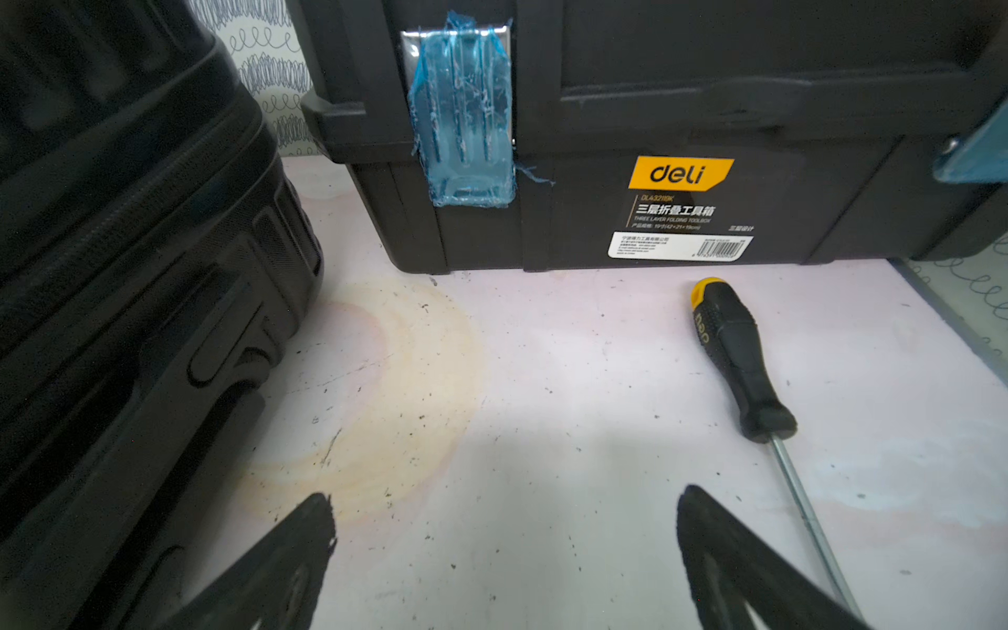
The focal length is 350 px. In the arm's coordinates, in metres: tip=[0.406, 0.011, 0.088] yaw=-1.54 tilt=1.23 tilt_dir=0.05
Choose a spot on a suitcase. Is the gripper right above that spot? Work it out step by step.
Suitcase: at (135, 272)
Going straight down, the gripper lands at: (509, 568)
Gap right in the picture ≈ -0.117 m
Gap up in the picture ≈ 0.057 m
Picture right, in the arm's axes = (cos(yaw), sin(yaw)) = (cos(-1.54), sin(-1.54)) = (0.031, -1.000)
Picture up, in the arm's axes = (-sin(yaw), cos(yaw)) = (1.000, 0.031)
Move = gap right × picture right + gap up × picture up = -0.117 × (0.031, -1.000) + 0.057 × (1.000, 0.031) = (0.053, 0.119) m
New position = tip + move = (0.406, 0.011) + (0.053, 0.119) = (0.459, 0.130) m
Distance to move = √(0.053² + 0.119²) = 0.130 m
Lined up (within 0.02 m)? 0.130 ≥ 0.02, so no
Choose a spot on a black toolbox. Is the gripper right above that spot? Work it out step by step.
Black toolbox: at (654, 109)
Going straight down, the gripper lands at: (509, 568)
Gap right in the picture ≈ 0.071 m
Gap up in the picture ≈ 0.141 m
Picture right, in the arm's axes = (cos(yaw), sin(yaw)) = (cos(-1.54), sin(-1.54)) = (0.031, -1.000)
Picture up, in the arm's axes = (-sin(yaw), cos(yaw)) = (1.000, 0.031)
Move = gap right × picture right + gap up × picture up = 0.071 × (0.031, -1.000) + 0.141 × (1.000, 0.031) = (0.143, -0.067) m
New position = tip + move = (0.406, 0.011) + (0.143, -0.067) = (0.549, -0.056) m
Distance to move = √(0.143² + (-0.067)²) = 0.158 m
Lined up (within 0.02 m)? 0.158 ≥ 0.02, so no
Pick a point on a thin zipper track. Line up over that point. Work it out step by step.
Thin zipper track: at (163, 180)
Going straight down, the gripper lands at: (509, 568)
Gap right in the picture ≈ -0.114 m
Gap up in the picture ≈ 0.083 m
Picture right, in the arm's axes = (cos(yaw), sin(yaw)) = (cos(-1.54), sin(-1.54)) = (0.031, -1.000)
Picture up, in the arm's axes = (-sin(yaw), cos(yaw)) = (1.000, 0.031)
Move = gap right × picture right + gap up × picture up = -0.114 × (0.031, -1.000) + 0.083 × (1.000, 0.031) = (0.079, 0.117) m
New position = tip + move = (0.406, 0.011) + (0.079, 0.117) = (0.485, 0.128) m
Distance to move = √(0.079² + 0.117²) = 0.141 m
Lined up before the move (within 0.02 m)? 0.141 ≥ 0.02, so no
